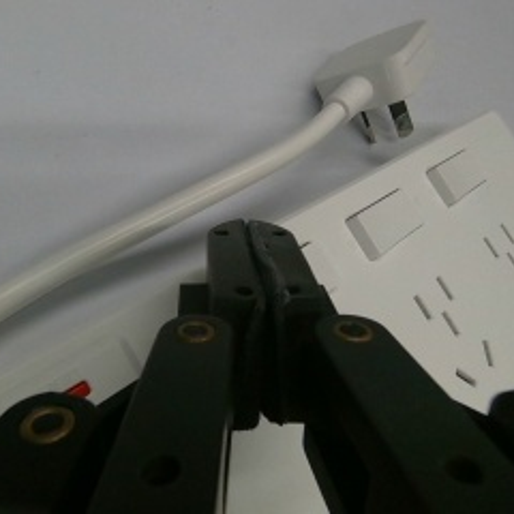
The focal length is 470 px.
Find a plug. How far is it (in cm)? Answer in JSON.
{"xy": [388, 58], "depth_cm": 15.2}
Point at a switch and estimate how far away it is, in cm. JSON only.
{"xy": [386, 221], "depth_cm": 13.7}
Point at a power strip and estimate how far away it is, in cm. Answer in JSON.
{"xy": [446, 249], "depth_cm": 14.5}
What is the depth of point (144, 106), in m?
0.149
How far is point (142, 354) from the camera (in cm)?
9.7
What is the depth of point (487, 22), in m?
0.258
